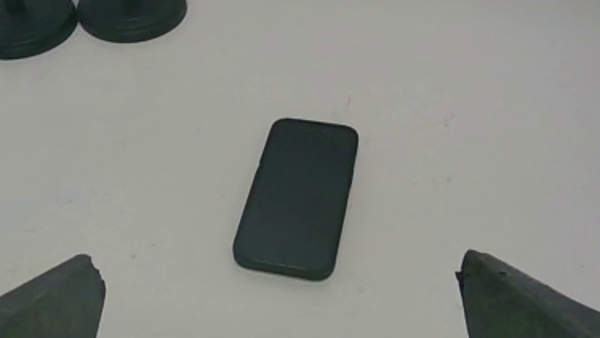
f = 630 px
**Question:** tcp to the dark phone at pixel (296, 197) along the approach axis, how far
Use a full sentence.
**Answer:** Moving straight along its axis, the tool tip reaches the level of the dark phone at pixel (296, 197) after 8.8 in.

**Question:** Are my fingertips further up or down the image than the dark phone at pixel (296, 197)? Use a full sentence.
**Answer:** In the image, the fingertips appear further down.

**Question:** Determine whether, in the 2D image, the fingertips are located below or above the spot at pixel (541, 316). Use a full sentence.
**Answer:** The fingertips appear above the spot at pixel (541, 316) in the 2D image.

